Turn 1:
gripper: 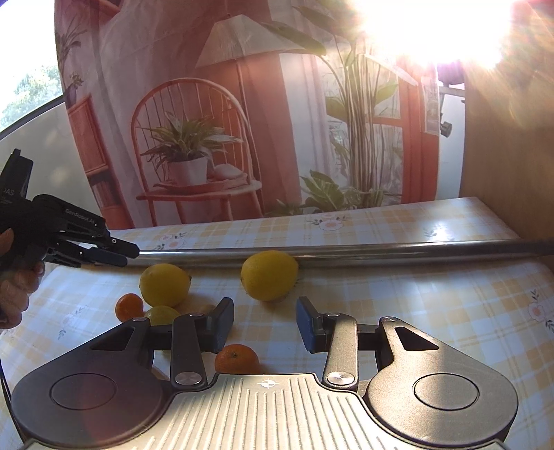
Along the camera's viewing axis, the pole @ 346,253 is 294 mm out.
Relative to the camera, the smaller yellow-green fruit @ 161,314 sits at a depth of 232 mm.
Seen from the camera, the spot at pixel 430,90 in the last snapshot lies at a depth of 452 mm.
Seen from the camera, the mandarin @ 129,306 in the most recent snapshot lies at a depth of 275 mm.
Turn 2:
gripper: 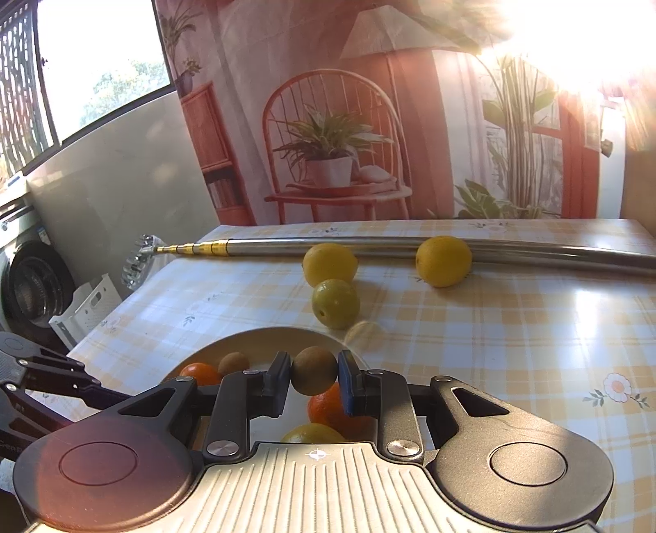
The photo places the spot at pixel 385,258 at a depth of 380 mm.
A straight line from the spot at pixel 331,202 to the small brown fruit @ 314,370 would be 789 mm long.
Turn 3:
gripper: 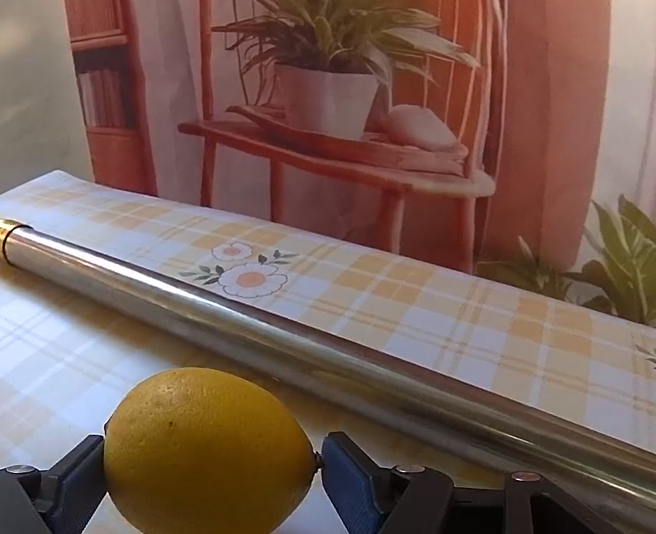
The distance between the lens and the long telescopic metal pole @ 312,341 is 217 mm.
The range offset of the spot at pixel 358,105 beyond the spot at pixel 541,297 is 308 mm.
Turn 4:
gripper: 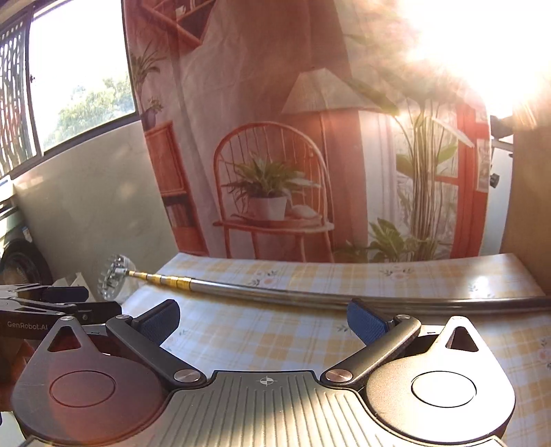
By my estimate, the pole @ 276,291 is 455 mm from the camera.
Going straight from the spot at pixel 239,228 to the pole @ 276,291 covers 547 mm.
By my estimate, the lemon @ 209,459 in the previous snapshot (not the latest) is 111 mm from the camera.
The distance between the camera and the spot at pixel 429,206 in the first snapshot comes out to 405 mm.
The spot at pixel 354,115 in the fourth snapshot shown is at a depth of 609 mm.
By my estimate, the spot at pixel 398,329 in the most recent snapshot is 79 mm from the camera.
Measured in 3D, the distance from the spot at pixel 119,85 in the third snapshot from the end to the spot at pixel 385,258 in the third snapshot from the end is 1556 mm.
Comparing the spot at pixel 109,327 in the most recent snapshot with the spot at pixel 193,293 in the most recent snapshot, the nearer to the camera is the spot at pixel 109,327 in the most recent snapshot.
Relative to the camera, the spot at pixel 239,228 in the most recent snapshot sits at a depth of 972 mm.
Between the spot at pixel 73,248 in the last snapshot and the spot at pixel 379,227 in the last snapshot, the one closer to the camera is the spot at pixel 379,227 in the last snapshot.
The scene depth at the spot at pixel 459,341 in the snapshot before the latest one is 268 mm.
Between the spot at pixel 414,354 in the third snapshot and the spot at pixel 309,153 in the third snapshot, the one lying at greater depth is the spot at pixel 309,153 in the third snapshot.
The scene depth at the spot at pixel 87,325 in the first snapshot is 289 mm.
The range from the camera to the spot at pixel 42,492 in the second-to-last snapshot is 84 mm.
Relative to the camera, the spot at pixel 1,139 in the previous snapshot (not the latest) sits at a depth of 1034 mm.
